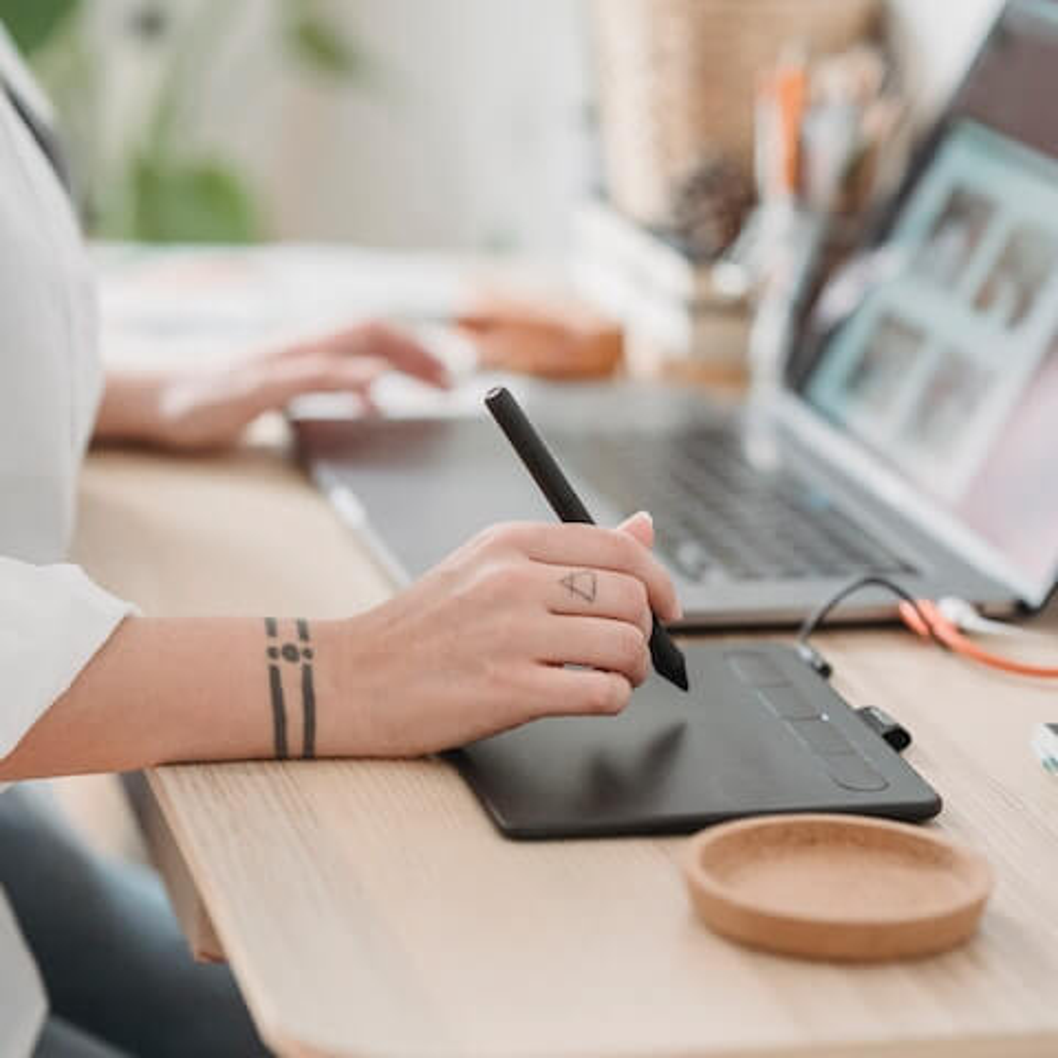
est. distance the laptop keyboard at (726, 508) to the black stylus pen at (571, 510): 0.31 metres
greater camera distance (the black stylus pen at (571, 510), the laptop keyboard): the laptop keyboard
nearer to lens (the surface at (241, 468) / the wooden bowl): the wooden bowl
